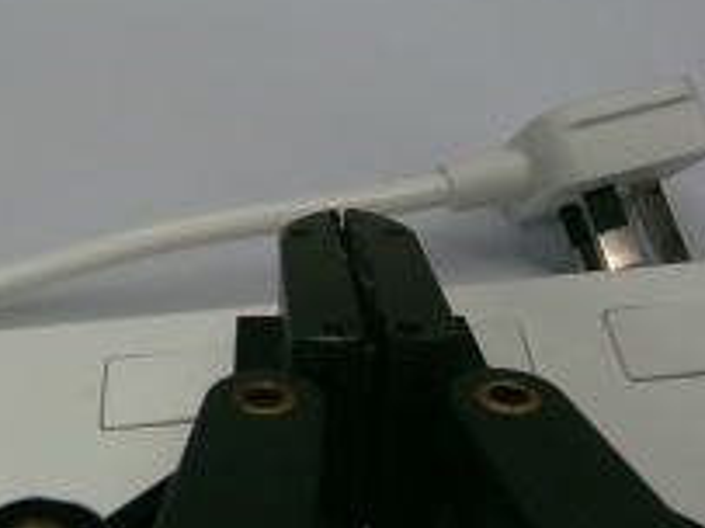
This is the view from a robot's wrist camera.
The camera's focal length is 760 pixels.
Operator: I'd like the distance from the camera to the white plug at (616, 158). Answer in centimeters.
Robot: 15.0 cm
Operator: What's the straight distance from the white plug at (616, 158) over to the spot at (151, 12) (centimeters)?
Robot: 15.4 cm
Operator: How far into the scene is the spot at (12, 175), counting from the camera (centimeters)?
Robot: 19.3 cm
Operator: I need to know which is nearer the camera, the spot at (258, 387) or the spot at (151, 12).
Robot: The spot at (258, 387)
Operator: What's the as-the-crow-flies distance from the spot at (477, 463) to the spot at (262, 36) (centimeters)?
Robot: 18.4 cm
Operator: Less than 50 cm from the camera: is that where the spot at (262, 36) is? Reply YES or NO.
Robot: YES
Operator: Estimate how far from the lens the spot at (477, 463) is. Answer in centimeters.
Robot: 6.6 cm
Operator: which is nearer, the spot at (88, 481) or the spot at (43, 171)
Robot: The spot at (88, 481)
